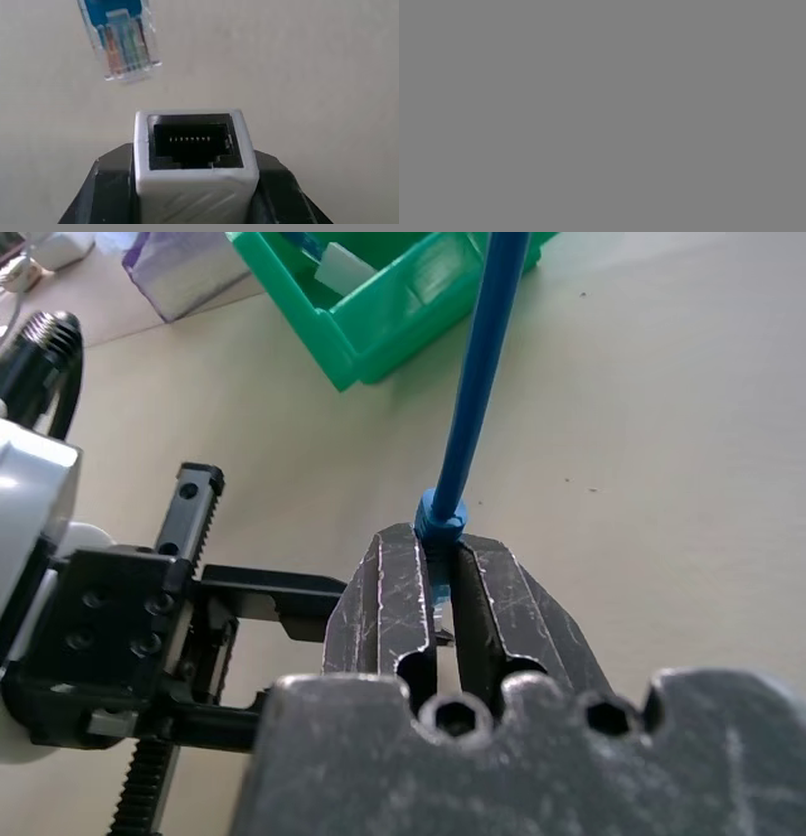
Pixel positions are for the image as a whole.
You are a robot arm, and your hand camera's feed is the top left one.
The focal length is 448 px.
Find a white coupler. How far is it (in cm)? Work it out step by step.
Position in the image: (191, 201)
Opposite edges: (139, 198), (251, 196)
Apparent size = sqrt((251 - 139)**2 + (198 - 196)**2) = 112 px
Physical size ~ 1.9 cm
Distance = focal length * physical size / apparent size = 448 * 1.9 / 112 = 7.6 cm
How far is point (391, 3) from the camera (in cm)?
14.9
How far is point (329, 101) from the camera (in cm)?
12.8
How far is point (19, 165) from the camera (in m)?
0.113
